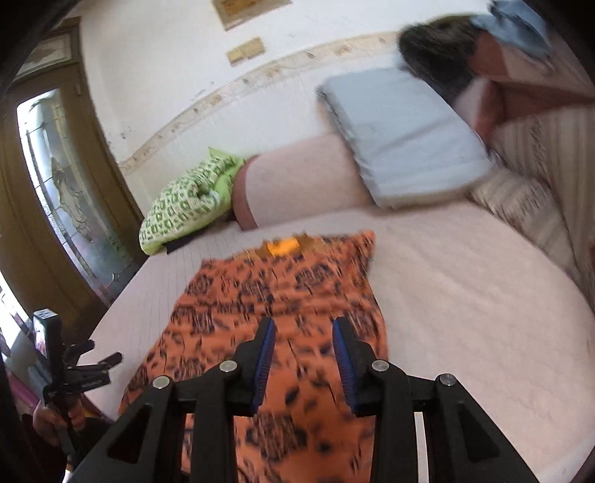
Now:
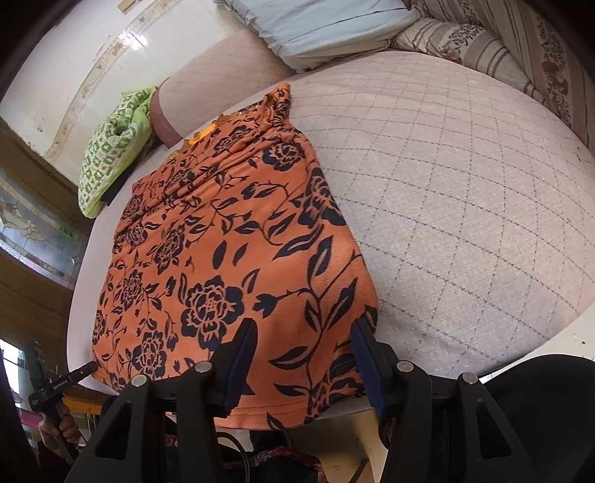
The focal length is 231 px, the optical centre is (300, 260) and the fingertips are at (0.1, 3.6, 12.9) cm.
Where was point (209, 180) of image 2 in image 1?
[288, 315]
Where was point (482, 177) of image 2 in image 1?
[496, 390]
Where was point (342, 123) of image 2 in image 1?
[413, 307]
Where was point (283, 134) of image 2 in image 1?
[363, 302]
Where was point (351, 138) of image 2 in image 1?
[418, 330]
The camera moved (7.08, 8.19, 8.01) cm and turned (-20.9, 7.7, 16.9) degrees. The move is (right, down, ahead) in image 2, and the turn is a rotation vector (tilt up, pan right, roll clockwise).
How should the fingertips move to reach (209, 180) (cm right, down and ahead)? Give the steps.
In image 1: (288, 315)
Lens distortion: too large to triangulate
Estimated depth ≈ 29.9 cm
Right of the camera ≈ -13.2 cm
Down from the camera ≈ -11.5 cm
Offset = (right, down, depth) - fingertips = (-13.2, -11.5, 29.9) - (0.1, 3.6, 12.9) = (-13.3, -15.1, 17.0) cm
If I closed now, would that point be between the fingertips? no
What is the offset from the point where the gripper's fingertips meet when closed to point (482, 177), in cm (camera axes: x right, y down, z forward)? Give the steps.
In image 1: (496, 390)
Lens distortion: too large to triangulate
Estimated depth ≈ 14.7 cm
Right of the camera ≈ 16.2 cm
Down from the camera ≈ -7.4 cm
Offset = (right, down, depth) - fingertips = (16.2, -7.4, 14.7) - (0.1, 3.6, 12.9) = (16.1, -11.0, 1.8) cm
If I closed now, would that point be between the fingertips? no
